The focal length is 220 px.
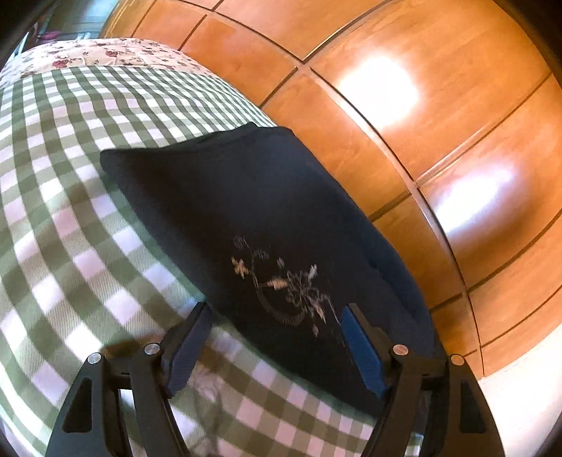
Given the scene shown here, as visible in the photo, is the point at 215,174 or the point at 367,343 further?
the point at 215,174

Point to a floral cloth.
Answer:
(104, 52)

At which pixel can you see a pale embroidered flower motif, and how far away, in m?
(281, 282), 0.148 m

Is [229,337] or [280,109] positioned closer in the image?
[229,337]

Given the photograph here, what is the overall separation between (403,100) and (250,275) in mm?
485

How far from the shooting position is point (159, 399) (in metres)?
0.040

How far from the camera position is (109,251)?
0.083 m

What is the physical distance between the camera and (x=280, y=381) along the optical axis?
108 mm

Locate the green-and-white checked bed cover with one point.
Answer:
[69,211]

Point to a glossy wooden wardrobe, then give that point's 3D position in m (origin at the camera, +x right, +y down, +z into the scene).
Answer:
[422,123], at (0.313, -0.241, 0.366)

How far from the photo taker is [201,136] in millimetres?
206

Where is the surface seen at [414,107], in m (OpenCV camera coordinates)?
(0.294, -0.275, 0.358)

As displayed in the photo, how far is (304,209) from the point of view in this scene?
0.245 metres

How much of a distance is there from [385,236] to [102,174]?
1.805 feet

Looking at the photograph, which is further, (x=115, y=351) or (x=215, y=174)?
(x=215, y=174)

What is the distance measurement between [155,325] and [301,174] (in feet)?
0.829

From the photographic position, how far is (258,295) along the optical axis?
0.415 ft

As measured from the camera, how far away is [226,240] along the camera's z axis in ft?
0.445

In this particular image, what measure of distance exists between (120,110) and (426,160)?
0.547 meters

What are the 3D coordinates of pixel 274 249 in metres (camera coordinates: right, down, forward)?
(-0.005, 0.016, 0.167)

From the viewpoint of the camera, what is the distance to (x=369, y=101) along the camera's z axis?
0.391m
